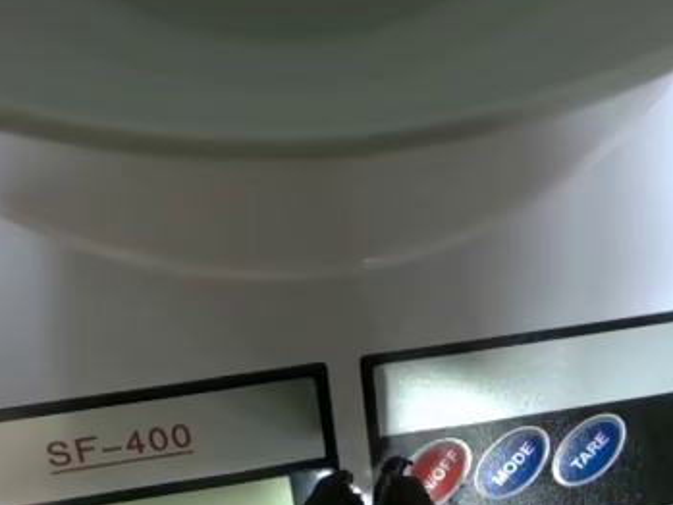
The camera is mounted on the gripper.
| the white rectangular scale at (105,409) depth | 9.8 centimetres |
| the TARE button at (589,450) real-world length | 1.6 centimetres |
